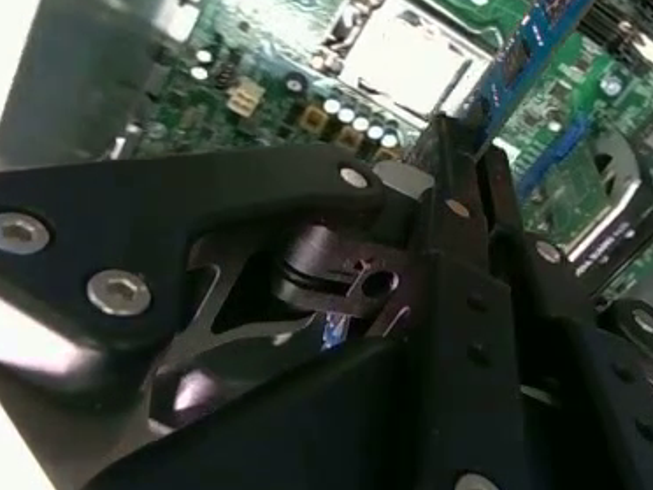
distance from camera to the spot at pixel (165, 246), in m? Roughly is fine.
0.09 m, roughly.
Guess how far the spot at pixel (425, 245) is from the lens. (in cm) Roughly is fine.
Around 11 cm.
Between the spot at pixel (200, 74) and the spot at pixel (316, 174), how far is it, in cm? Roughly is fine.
My estimate is 22 cm.
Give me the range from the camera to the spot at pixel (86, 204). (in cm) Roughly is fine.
Roughly 9 cm.
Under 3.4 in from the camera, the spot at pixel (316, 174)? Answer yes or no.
No
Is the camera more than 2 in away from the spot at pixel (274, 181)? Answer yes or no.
Yes
